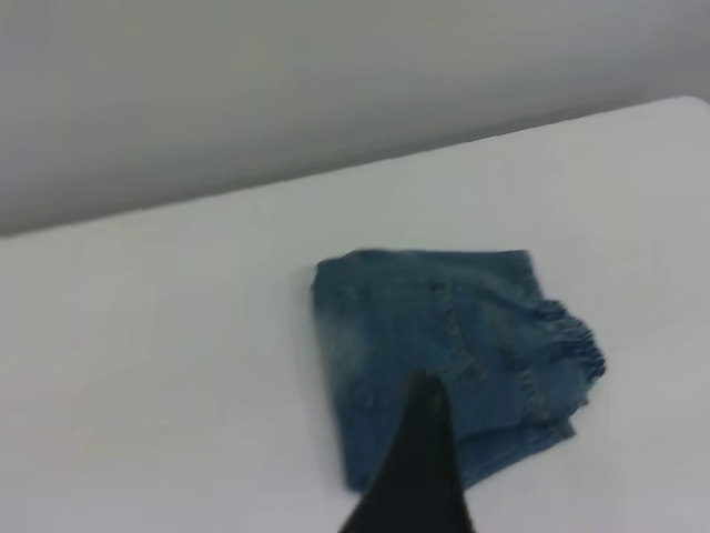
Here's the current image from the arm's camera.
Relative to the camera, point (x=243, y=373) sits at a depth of 68 centimeters.
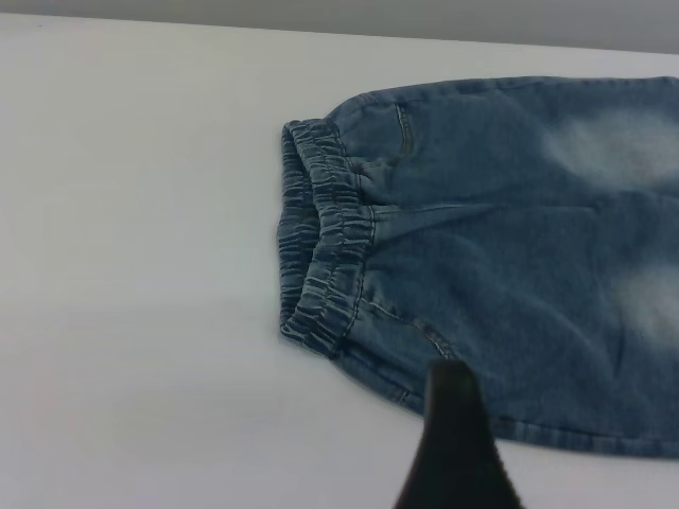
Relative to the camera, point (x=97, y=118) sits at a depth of 62 centimeters.
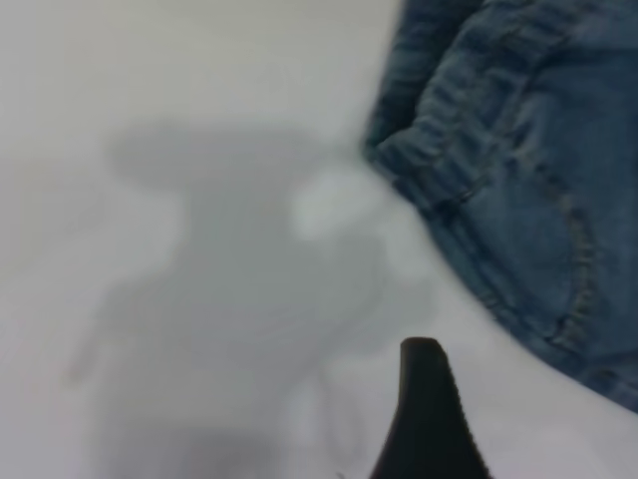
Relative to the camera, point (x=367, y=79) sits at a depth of 28 centimeters.
